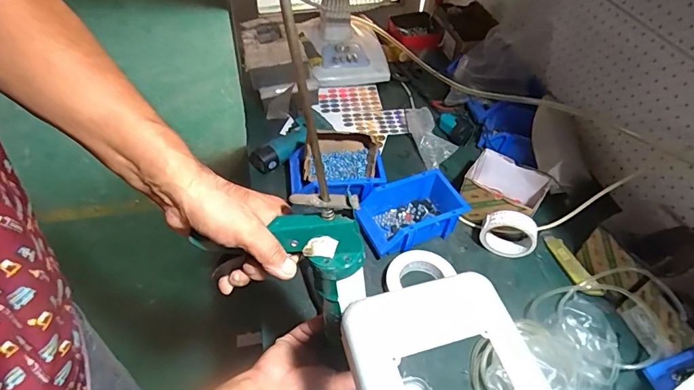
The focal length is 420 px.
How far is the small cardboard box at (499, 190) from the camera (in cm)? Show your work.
Opposite edges: (461, 187), (549, 187)
Actual size ≈ 17.3 cm
Apparent size = 549 - 461 = 88 px
Distance from the camera = focal length * actual size / apparent size = 420 * 17.3 / 88 = 82.6 cm
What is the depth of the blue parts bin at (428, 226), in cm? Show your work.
Opposite edges: (361, 229), (460, 195)
Actual size ≈ 20.1 cm
Apparent size = sqrt((460 - 361)^2 + (229 - 195)^2) = 105 px
Distance from the camera = focal length * actual size / apparent size = 420 * 20.1 / 105 = 80.4 cm
